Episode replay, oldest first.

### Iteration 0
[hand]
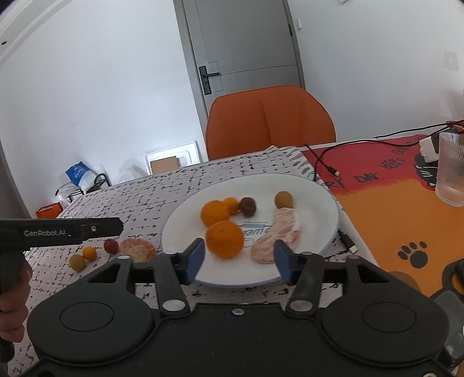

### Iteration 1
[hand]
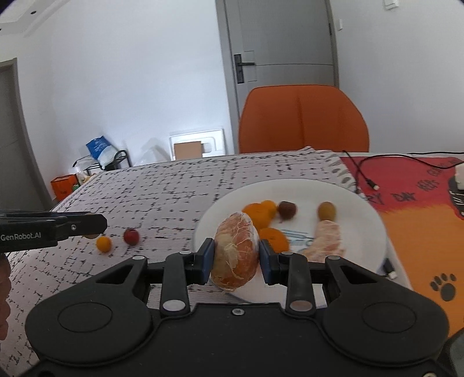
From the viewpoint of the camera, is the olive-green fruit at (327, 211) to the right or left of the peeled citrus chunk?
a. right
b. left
a. right
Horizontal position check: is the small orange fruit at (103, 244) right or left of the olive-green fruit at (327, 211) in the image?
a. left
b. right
a. left
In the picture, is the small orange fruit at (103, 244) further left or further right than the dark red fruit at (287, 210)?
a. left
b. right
a. left
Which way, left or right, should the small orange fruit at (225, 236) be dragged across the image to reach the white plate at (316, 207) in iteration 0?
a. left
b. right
b. right
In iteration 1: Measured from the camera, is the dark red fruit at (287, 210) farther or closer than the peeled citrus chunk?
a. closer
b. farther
b. farther
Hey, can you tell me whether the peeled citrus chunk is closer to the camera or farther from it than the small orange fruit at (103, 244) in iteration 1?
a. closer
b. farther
a. closer
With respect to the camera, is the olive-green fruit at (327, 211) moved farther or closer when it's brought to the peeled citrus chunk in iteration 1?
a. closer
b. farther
a. closer
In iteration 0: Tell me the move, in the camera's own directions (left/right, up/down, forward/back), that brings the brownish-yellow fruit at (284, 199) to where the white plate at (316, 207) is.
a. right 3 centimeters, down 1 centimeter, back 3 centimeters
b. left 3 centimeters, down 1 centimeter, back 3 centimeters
a. right 3 centimeters, down 1 centimeter, back 3 centimeters
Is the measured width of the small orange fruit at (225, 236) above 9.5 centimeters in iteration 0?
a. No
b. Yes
a. No
